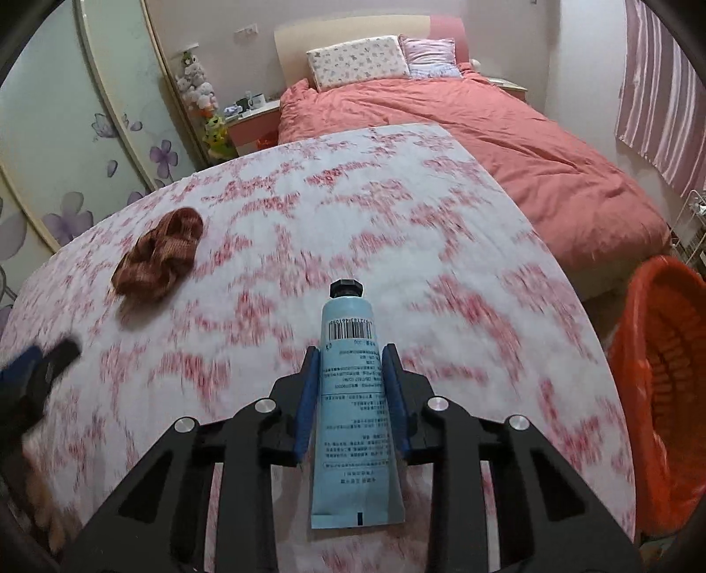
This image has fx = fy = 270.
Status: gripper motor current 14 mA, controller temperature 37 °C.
<question>closer one? the flowery sheet located at [397, 247] / the pink blanket located at [486, 132]</question>
<answer>the flowery sheet</answer>
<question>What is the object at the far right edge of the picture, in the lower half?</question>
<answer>An orange-red plastic basket</answer>
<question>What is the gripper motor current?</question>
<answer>14 mA</answer>
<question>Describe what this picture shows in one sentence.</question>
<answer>A gripper is positioned around a light blue tube with a black cap on a surface with a red and white pattern, with a brown piece of fabric nearby and a bed in the background.</answer>
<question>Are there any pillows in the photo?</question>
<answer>Yes, there are pillows at the head of the bed.</answer>
